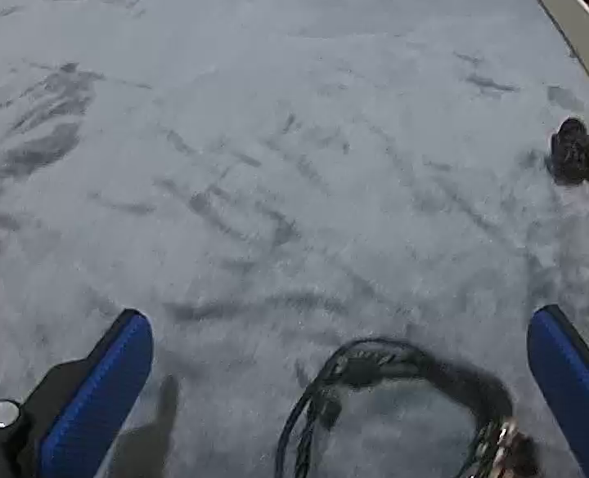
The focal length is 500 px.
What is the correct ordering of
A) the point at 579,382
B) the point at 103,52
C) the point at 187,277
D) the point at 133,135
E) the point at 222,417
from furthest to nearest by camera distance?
the point at 103,52 > the point at 133,135 > the point at 187,277 > the point at 222,417 > the point at 579,382

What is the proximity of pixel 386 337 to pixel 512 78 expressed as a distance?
0.586ft

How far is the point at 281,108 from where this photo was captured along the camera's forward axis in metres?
0.236

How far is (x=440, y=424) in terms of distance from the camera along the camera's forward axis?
5.60 inches

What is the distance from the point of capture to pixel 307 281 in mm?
175

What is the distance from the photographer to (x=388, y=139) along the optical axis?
0.729 feet

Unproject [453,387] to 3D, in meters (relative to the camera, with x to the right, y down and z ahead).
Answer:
(0.049, 0.048, 0.149)

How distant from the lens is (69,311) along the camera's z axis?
16.6cm

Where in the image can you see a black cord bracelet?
[402, 457]

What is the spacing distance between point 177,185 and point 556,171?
16.8cm

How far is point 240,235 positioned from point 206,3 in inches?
8.02

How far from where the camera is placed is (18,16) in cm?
31.4

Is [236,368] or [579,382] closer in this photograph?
[579,382]

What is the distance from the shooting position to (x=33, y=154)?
217 mm

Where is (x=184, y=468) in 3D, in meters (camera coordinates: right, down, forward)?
(-0.033, 0.068, 0.135)

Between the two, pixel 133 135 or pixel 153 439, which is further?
pixel 133 135

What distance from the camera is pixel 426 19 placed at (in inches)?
11.71

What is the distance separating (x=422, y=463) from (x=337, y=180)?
11.7cm
